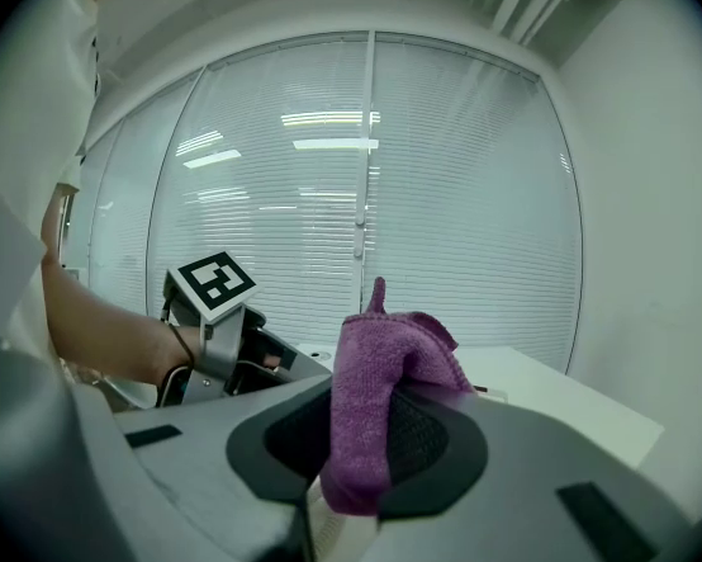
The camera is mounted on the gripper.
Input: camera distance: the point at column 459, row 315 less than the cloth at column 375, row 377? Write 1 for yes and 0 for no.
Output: 0
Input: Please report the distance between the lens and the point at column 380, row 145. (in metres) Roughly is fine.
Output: 0.64 metres
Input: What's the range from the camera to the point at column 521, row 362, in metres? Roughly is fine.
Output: 0.49 metres
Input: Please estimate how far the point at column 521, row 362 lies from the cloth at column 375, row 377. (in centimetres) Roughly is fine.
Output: 74 centimetres
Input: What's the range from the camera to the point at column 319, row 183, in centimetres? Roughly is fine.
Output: 66 centimetres
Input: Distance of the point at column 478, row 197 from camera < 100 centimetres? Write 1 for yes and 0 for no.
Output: 1
